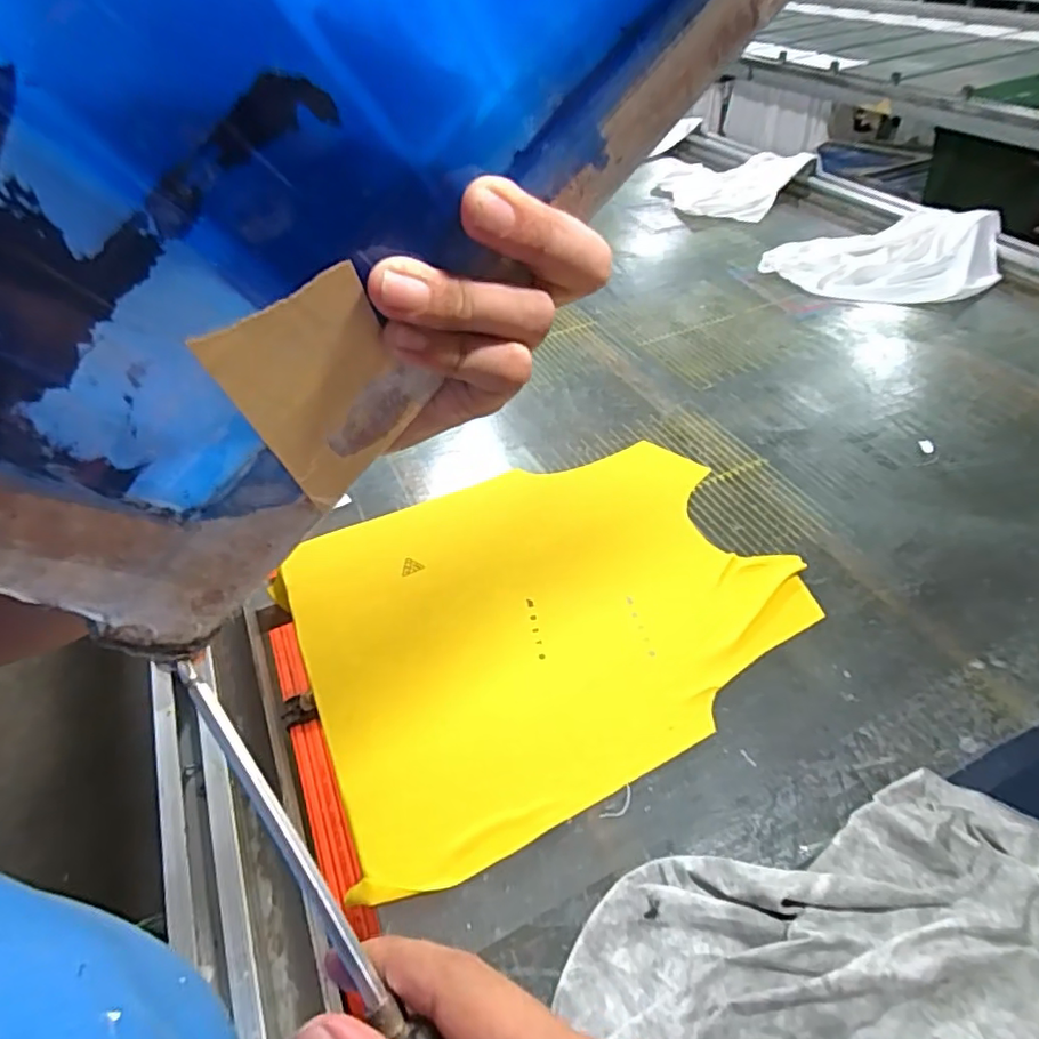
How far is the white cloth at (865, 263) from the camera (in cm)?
109.3
